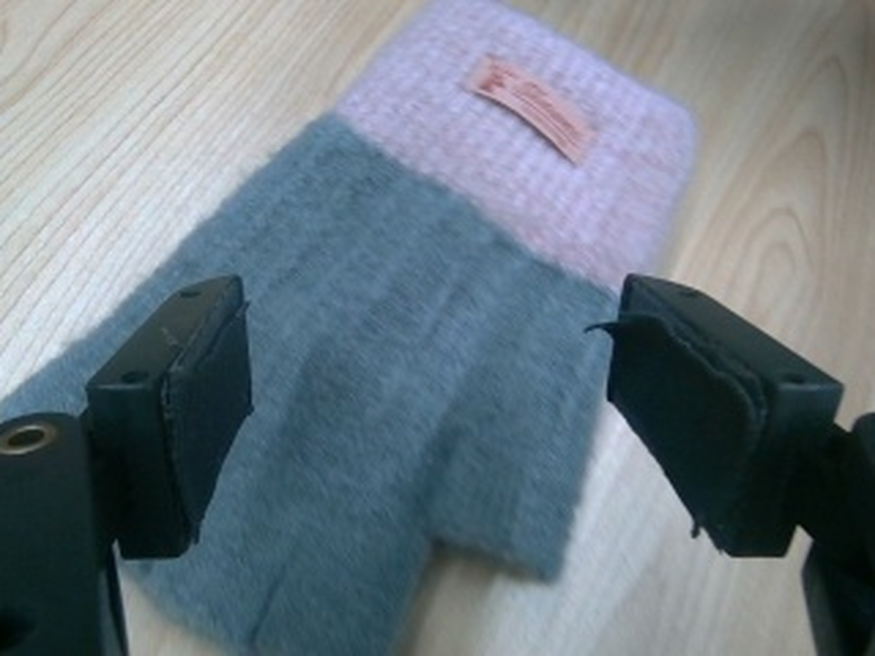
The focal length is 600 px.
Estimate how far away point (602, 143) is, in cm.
13.9
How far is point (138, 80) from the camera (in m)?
0.177
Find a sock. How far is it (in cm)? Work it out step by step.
Location: (384, 403)
Endpoints: (160, 599), (681, 112)
Size in the image = sqrt((681 - 160)^2 + (599 - 112)^2) = 713 px
Physical size ≈ 16.3 cm
Distance = focal length * physical size / size in the image = 600 * 16.3 / 713 = 13.7 cm
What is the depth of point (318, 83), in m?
0.184
